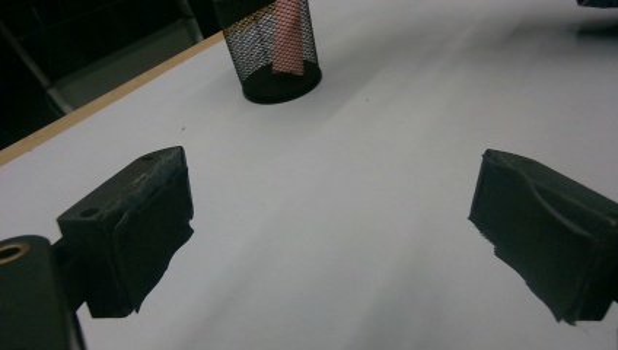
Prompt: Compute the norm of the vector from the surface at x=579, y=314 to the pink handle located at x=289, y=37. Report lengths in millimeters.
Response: Approx. 269 mm

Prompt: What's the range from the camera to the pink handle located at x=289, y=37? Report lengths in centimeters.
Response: Approx. 28 cm

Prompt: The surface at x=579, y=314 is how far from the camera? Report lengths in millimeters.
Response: Approx. 62 mm

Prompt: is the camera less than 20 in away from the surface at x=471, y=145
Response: Yes

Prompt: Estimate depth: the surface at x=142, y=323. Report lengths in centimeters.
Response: Approx. 16 cm

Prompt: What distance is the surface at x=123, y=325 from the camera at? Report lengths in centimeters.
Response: Approx. 16 cm

